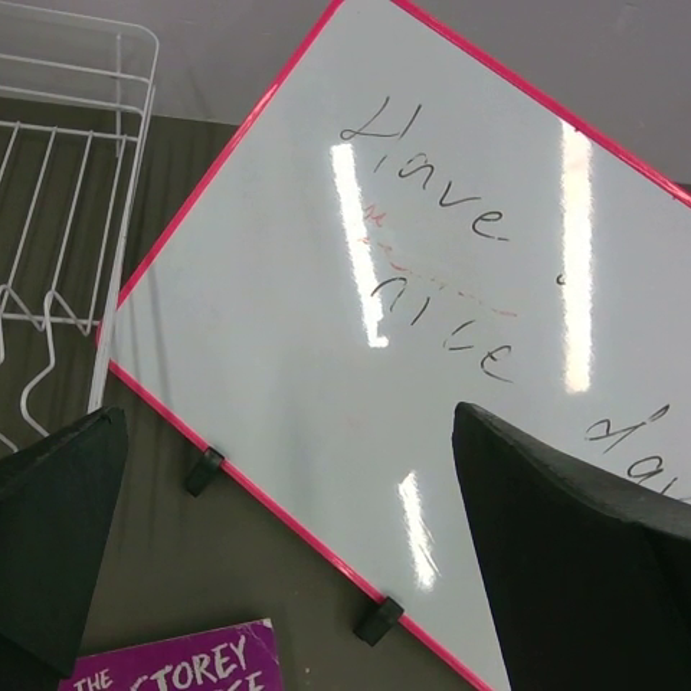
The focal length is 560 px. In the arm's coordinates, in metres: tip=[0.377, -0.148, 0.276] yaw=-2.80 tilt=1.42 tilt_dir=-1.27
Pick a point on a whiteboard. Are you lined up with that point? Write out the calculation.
Whiteboard: pixel (464, 288)
Where the gripper would land if lowered vertically: (208, 573)
Offset right in the picture ≈ 0.129 m
Offset up in the picture ≈ 0.143 m
Picture right, in the arm's axes = (cos(yaw), sin(yaw)) = (cos(-2.80), sin(-2.80)) = (-0.942, -0.335)
Picture up, in the arm's axes = (-sin(yaw), cos(yaw)) = (0.335, -0.942)
Move = offset right · picture right + offset up · picture up = 0.129 · (-0.942, -0.335) + 0.143 · (0.335, -0.942) = (-0.074, -0.178) m
Goal = tip + move = (0.377, -0.148) + (-0.074, -0.178) = (0.303, -0.326) m
Length of the move = √((-0.074)² + (-0.178)²) = 0.193 m
Lined up (within 0.02 m)? 0.193 ≥ 0.02, so no
